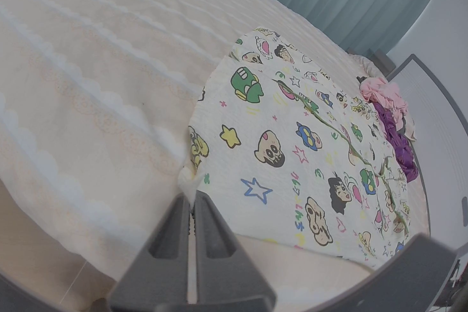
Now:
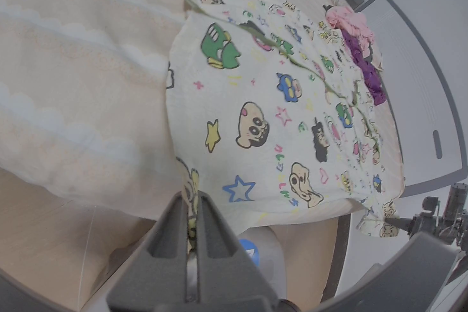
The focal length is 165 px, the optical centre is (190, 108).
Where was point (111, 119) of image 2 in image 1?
[131, 206]
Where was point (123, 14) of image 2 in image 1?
[162, 92]
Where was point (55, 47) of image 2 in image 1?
[90, 115]
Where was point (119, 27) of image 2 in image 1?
[156, 106]
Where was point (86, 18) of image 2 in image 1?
[126, 90]
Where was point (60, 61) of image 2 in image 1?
[92, 132]
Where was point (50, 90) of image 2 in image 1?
[77, 160]
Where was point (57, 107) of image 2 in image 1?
[80, 179]
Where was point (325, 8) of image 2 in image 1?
[359, 80]
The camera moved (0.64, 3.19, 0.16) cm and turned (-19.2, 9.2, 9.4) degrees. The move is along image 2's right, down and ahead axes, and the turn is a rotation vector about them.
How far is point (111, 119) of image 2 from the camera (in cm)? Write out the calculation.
In image 1: (131, 206)
Lens distortion: too large to triangulate
Depth ≈ 11.1 cm
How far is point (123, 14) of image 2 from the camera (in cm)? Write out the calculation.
In image 1: (162, 92)
Lens distortion: too large to triangulate
Depth ≈ 15.0 cm
